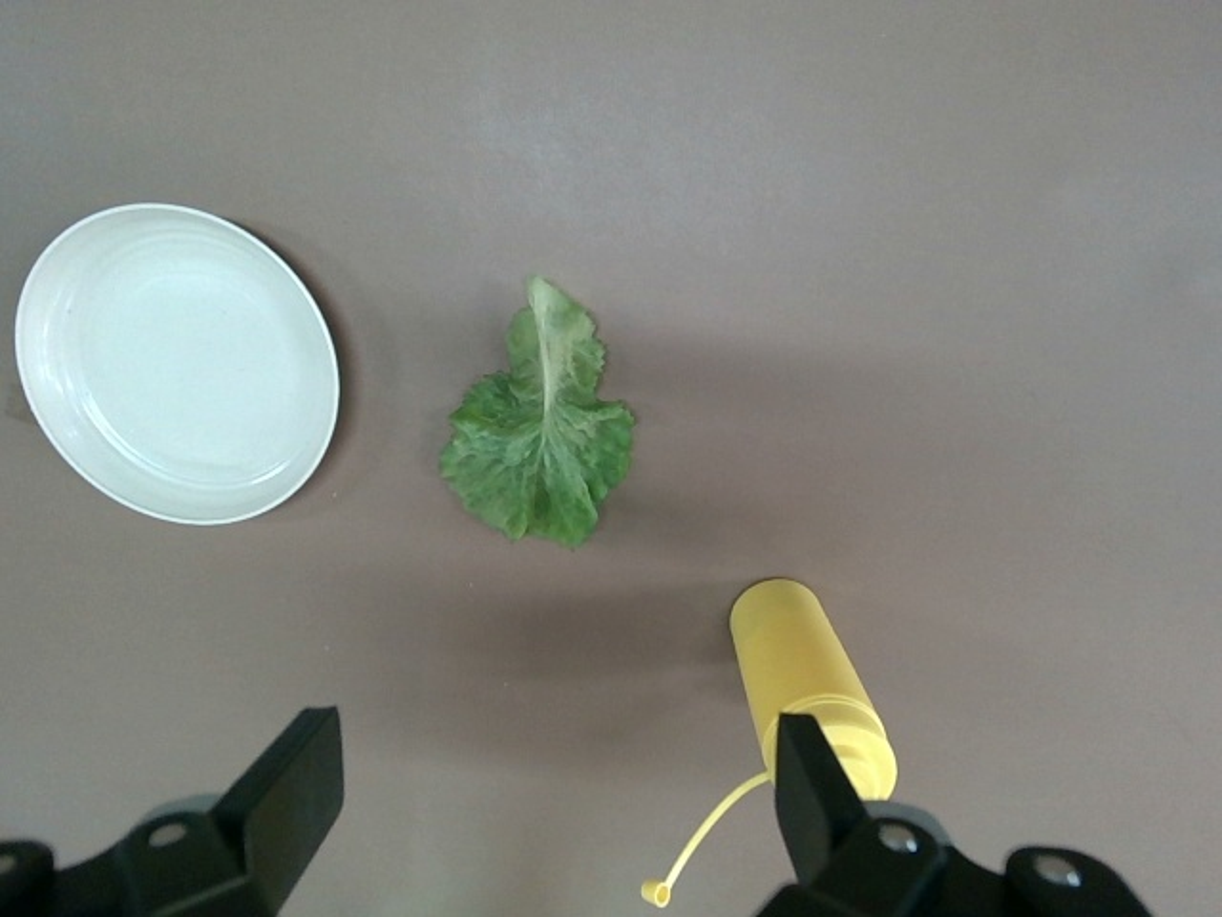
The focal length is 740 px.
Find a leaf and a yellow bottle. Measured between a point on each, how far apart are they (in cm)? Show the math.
Leaf: pixel (537, 453), depth ≈ 47.2 cm
Yellow bottle: pixel (795, 663), depth ≈ 39.9 cm
Difference across the image ≈ 18.6 cm
Depth difference = 47.2 − 39.9 = 7.3 cm
Distance = √(difference across the image² + depth difference²) = √(18.6² + 7.3²) = 20.0 cm
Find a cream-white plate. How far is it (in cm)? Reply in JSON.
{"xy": [176, 352], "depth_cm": 46.7}
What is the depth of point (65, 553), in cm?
51.3
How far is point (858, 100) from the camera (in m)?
0.424
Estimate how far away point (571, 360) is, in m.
0.455
